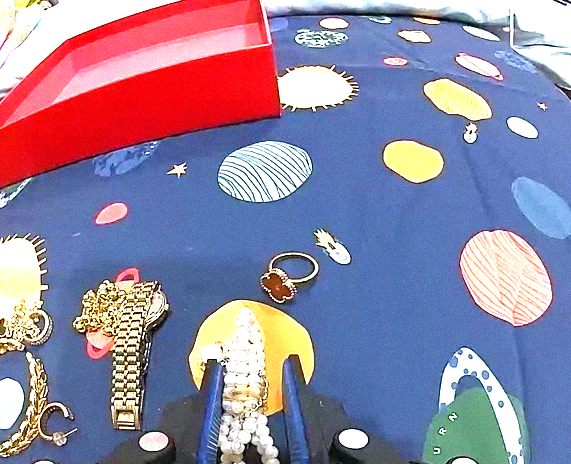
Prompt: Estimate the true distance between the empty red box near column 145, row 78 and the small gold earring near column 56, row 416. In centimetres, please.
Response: 18.3 cm

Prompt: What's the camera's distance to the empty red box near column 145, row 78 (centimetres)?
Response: 19.2 cm

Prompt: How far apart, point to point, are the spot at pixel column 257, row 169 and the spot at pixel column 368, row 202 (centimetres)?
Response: 6.2 cm

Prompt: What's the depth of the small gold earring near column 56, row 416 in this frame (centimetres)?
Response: 11.4 cm

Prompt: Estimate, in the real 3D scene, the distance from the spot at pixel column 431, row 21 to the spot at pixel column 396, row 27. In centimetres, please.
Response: 6.9 cm

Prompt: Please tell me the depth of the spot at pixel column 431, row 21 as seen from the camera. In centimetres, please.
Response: 37.3 cm

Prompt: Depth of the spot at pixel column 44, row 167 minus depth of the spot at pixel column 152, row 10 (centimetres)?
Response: -12.4 cm

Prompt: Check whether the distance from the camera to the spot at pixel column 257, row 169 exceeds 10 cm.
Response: Yes

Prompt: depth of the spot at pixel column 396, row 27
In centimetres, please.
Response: 35.0 cm

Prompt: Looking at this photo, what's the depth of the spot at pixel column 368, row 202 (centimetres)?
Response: 17.3 cm

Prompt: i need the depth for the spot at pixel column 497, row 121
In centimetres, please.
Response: 21.7 cm

